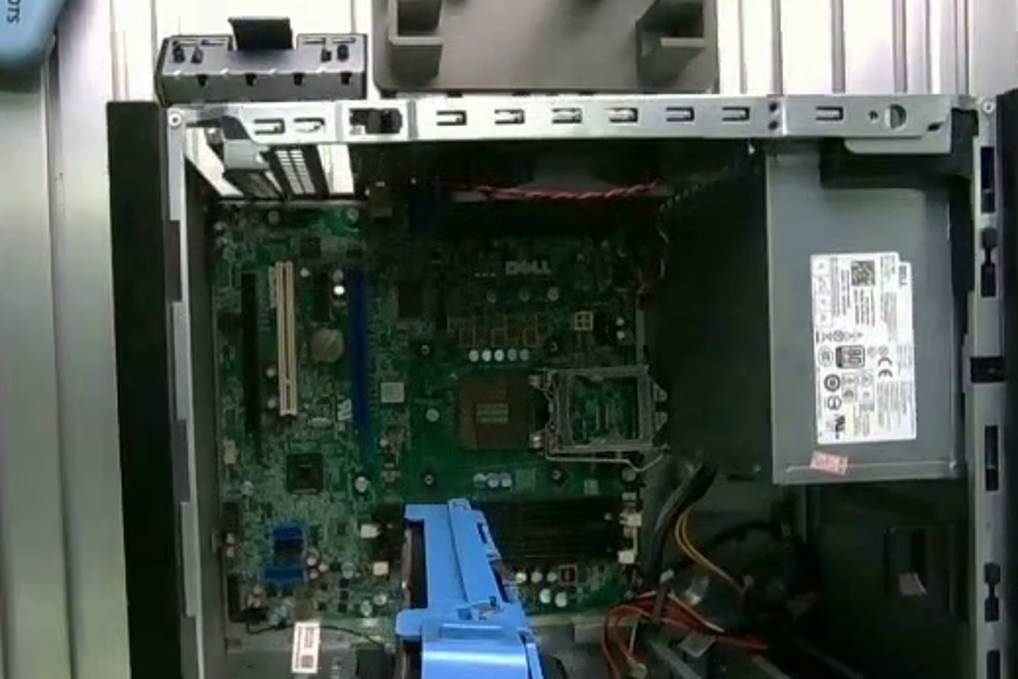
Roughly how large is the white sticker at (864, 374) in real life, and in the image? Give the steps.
True size ≈ 7.7 cm
Edge pixels: (860, 253), (867, 441)
Size in the image = √((867 − 860)² + (441 − 253)²) = 188 px
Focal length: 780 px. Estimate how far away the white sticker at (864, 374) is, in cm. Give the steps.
Depth = focal length × true size / size in the image = 780 × 7.7 / 188 = 31.9 cm
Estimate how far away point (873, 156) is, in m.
0.305
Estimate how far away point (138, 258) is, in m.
0.287
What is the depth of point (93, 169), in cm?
45.8
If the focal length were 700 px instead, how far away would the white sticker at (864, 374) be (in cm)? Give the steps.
Depth = focal length × true size / size in the image = 700 × 7.7 / 188 = 28.7 cm
